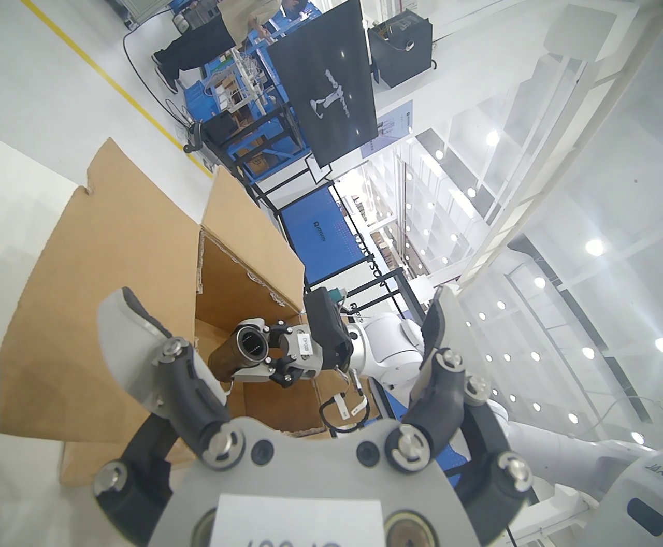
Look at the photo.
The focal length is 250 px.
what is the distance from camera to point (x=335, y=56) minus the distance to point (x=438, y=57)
-0.99m
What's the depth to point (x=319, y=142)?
2.73m
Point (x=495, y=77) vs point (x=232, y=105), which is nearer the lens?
point (x=232, y=105)
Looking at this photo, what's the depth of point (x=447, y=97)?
3.28m
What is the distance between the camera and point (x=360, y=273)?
3.36m
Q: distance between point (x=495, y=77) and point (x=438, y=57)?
0.91m
